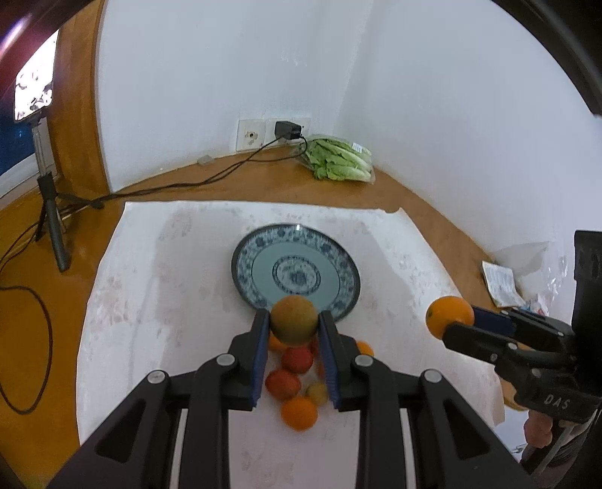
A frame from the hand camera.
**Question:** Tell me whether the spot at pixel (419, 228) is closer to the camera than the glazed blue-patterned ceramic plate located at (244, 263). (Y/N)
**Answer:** N

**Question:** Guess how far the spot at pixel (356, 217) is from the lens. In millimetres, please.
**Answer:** The spot at pixel (356, 217) sits about 444 mm away.

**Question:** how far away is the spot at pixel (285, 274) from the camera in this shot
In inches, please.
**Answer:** I'd estimate 12.2 in.

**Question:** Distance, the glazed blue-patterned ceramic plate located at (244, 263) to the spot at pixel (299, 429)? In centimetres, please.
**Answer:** About 21.0 cm.

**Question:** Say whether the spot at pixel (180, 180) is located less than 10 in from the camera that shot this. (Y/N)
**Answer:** N

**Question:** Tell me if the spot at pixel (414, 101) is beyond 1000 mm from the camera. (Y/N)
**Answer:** N

